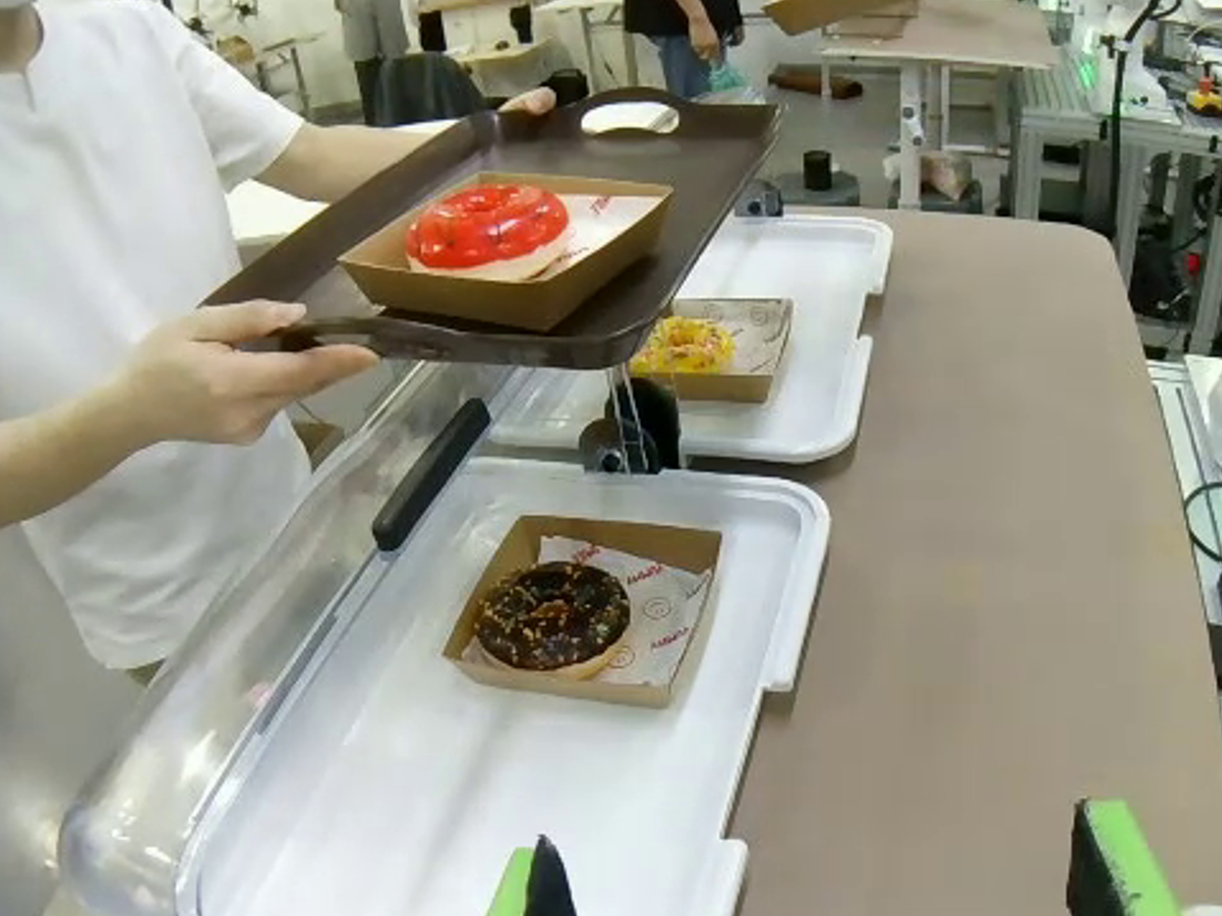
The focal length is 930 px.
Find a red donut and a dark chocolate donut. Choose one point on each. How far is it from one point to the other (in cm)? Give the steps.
Red donut: at (493, 230), depth: about 47.0 cm
Dark chocolate donut: at (554, 613), depth: about 54.2 cm
Difference across the image: about 21.2 cm
Depth difference = 54.2 - 47.0 = 7.2 cm
Total distance = sqrt(difference across the image^2 + depth difference^2) = sqrt(21.2^2 + 7.2^2) = 22.4 cm
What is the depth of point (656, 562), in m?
0.592
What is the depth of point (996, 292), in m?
0.883
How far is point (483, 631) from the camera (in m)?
0.526
